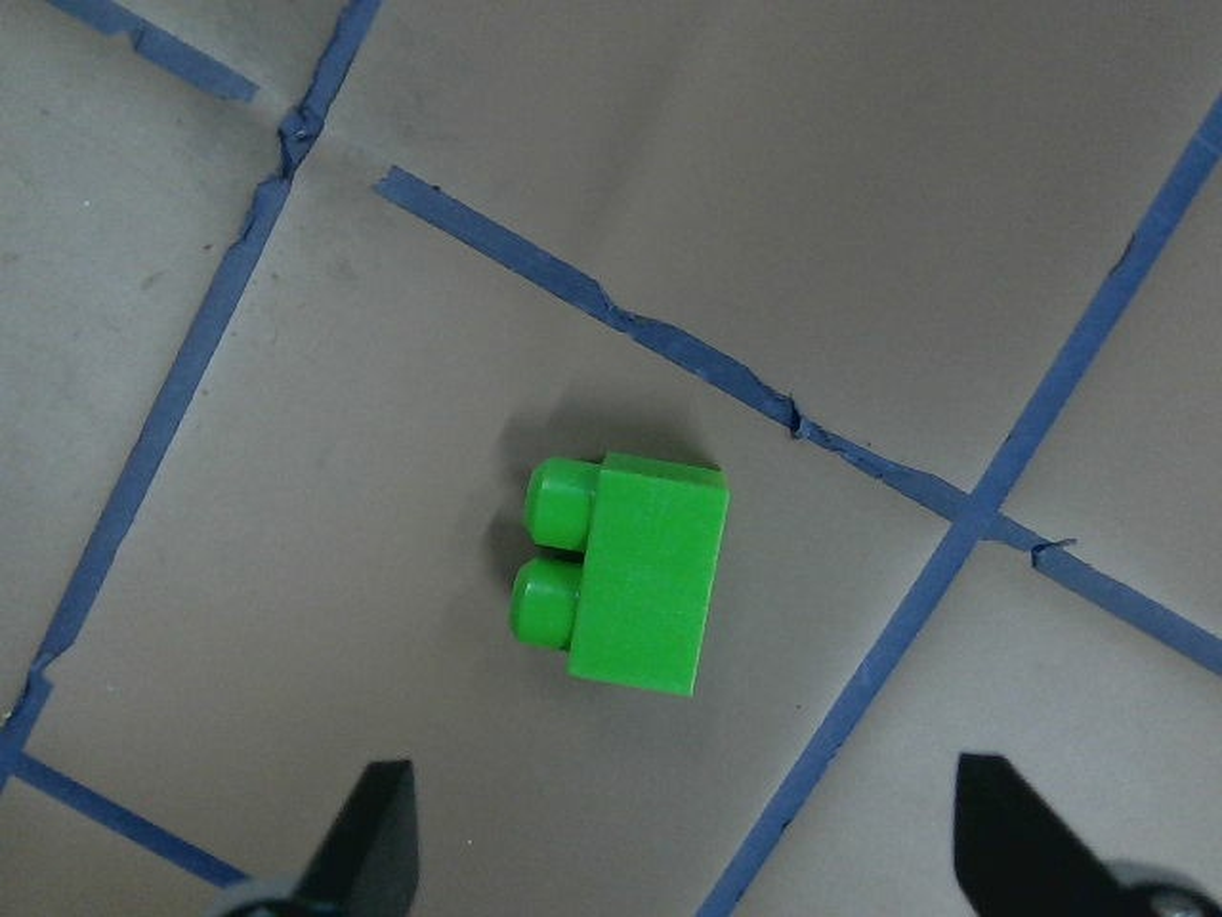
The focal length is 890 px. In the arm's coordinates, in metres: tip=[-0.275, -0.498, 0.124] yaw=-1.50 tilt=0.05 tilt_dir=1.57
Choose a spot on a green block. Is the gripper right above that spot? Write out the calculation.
Green block: pixel (625, 610)
Spot straight below the gripper: (672, 624)
Offset right in the image ≈ -0.013 m
Offset up in the image ≈ 0.005 m
Image right, in the arm's axes = (cos(yaw), sin(yaw)) = (cos(-1.50), sin(-1.50)) = (0.071, -0.997)
Image up, in the arm's axes = (-sin(yaw), cos(yaw)) = (0.997, 0.071)
Move = offset right · image right + offset up · image up = -0.013 · (0.071, -0.997) + 0.005 · (0.997, 0.071) = (0.004, 0.013) m
New position = tip + move = (-0.275, -0.498) + (0.004, 0.013) = (-0.271, -0.485) m
Length of the move = √(0.004² + 0.013²) = 0.014 m
Lined up (within 0.02 m)? 0.014 < 0.02, so yes
